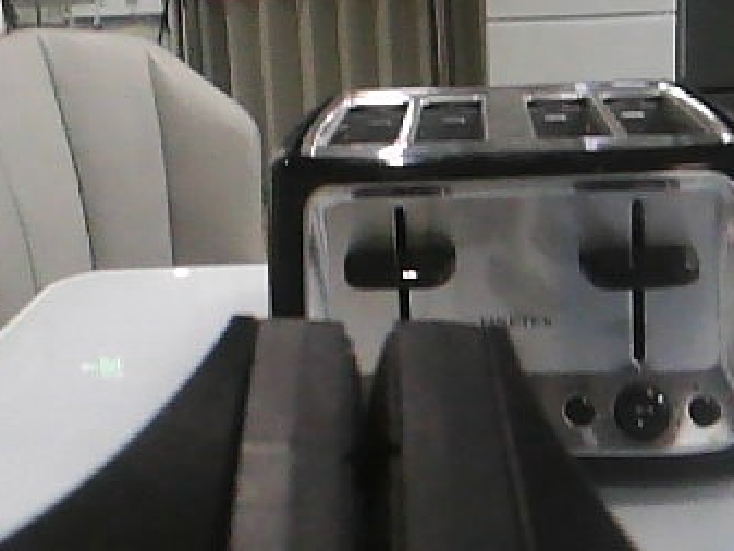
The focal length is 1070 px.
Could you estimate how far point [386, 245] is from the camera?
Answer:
52.7 centimeters
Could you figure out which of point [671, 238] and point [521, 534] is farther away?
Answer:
Point [671, 238]
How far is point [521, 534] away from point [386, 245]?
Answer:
44.6 centimeters
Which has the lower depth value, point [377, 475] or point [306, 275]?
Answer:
Point [377, 475]
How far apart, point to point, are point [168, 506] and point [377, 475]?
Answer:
2.0 centimeters
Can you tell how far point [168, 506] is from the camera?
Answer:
8.3 centimeters
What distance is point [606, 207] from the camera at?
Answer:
51.1 centimeters
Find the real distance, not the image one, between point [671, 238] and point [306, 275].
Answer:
17.8 centimeters
